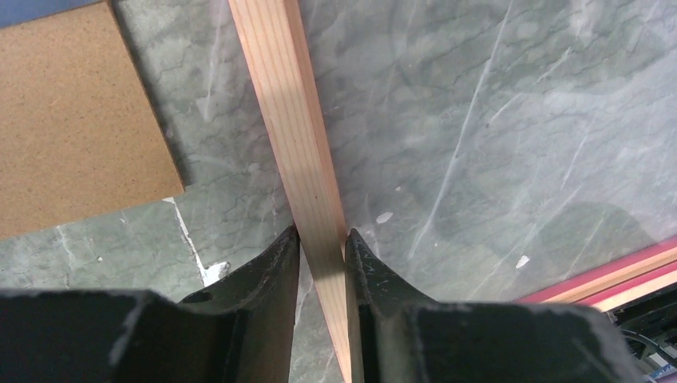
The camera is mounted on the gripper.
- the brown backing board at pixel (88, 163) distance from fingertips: 8.9 cm
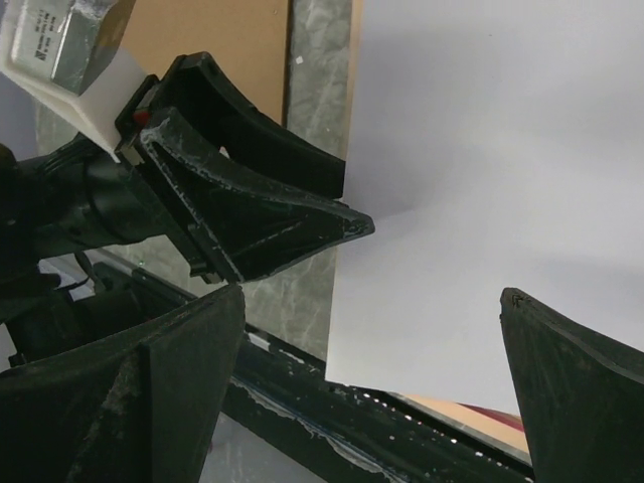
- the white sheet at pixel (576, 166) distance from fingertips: 16.7 cm
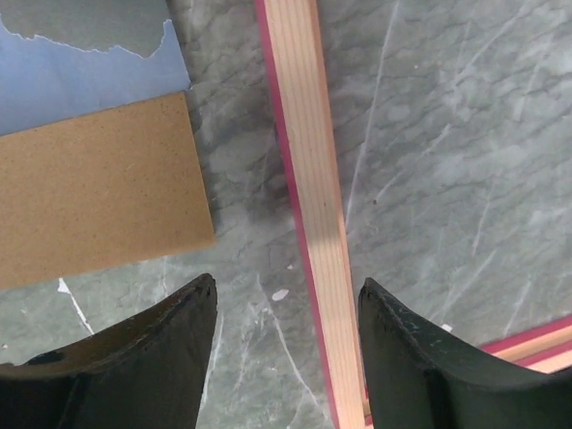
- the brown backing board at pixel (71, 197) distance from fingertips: 8.5 cm
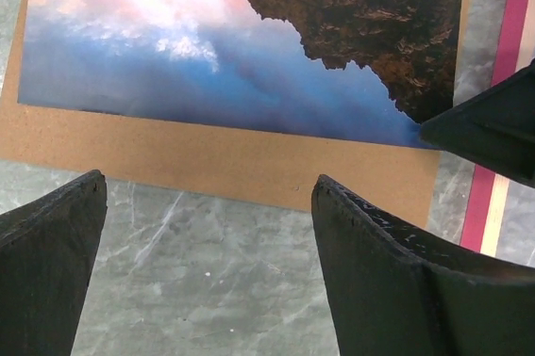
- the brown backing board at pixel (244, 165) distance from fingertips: 12.4 cm
